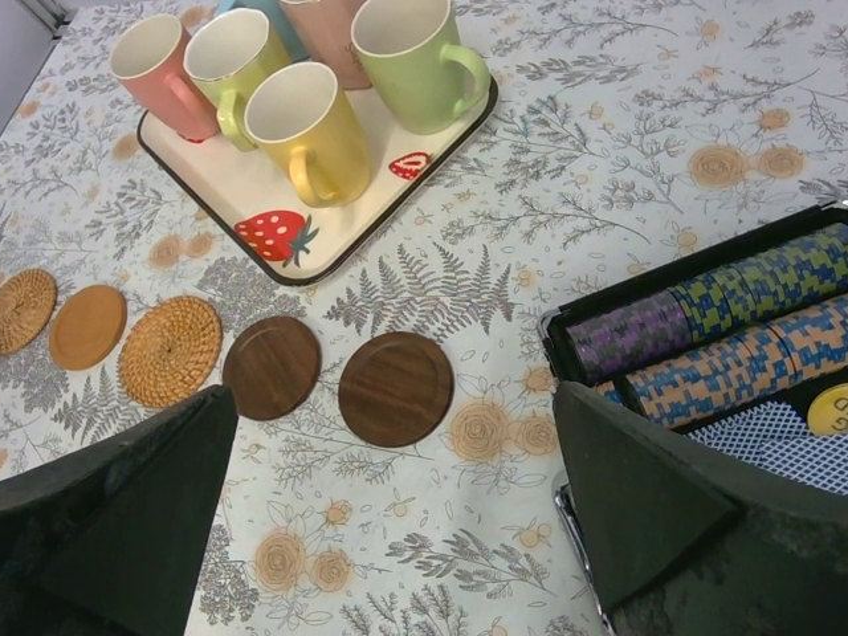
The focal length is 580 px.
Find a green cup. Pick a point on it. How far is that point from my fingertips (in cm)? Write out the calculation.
Where the fingertips would meet: pixel (394, 395), depth ≈ 14.9 cm
Green cup: pixel (418, 62), depth ≈ 43.2 cm
Ahead = object depth − fingertip depth = 43.2 − 14.9 = 28.3 cm
Right of the fingertips ≈ 1.6 cm
Down from the fingertips ≈ -21.7 cm
Distance = √(ahead² + right² + down²) = √(28.3² + 1.6² + (-21.7)²) = 35.7 cm
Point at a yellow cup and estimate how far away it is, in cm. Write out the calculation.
Position in the image: (281, 119)
Edges: (276, 73), (342, 205)
Span in pixels = √((342 − 276)² + (205 − 73)²) = 148 px
Actual span ≈ 11.7 cm
Depth = focal length × actual span / span in pixels = 580 × 11.7 / 148 = 45.9 cm
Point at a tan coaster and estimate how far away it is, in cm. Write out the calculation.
Position in the image: (171, 347)
Edges: (137, 401), (204, 301)
Span in pixels = √((204 − 137)² + (401 − 301)²) = 120 px
Actual span ≈ 10.6 cm
Depth = focal length × actual span / span in pixels = 580 × 10.6 / 120 = 51.2 cm
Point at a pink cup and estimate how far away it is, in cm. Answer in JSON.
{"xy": [147, 53], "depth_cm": 55.4}
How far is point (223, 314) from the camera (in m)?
0.52
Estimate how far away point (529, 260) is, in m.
0.44
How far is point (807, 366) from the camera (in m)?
0.32
